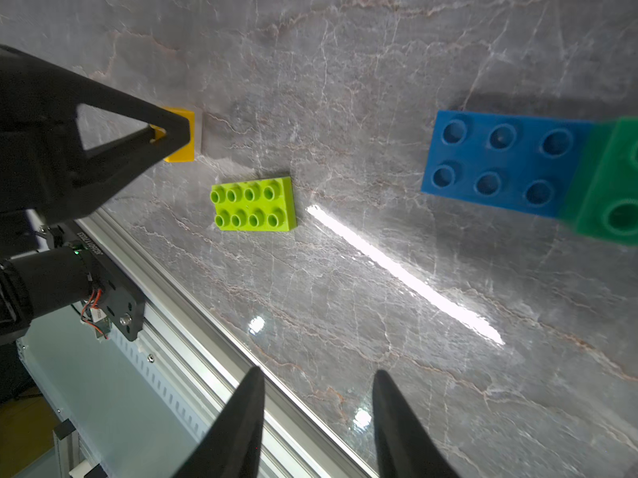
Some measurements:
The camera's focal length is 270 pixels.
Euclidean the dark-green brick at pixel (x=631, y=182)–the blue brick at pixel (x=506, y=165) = 3.3 centimetres
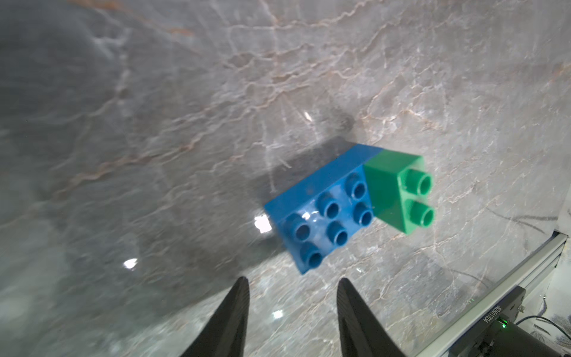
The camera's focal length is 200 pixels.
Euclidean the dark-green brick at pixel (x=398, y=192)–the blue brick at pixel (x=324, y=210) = 3.2 centimetres
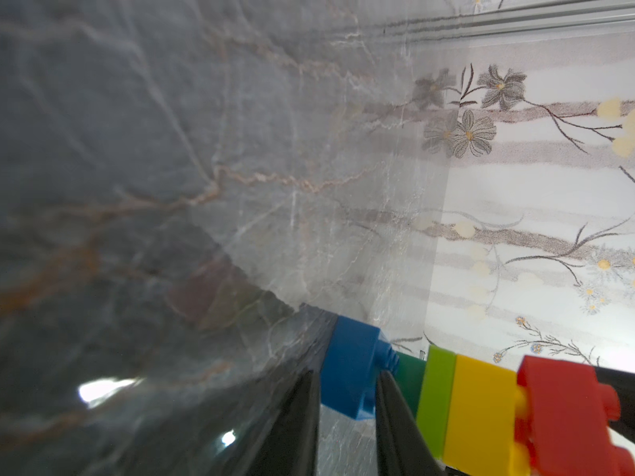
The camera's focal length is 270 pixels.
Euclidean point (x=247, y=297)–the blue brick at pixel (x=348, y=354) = 5.9 centimetres
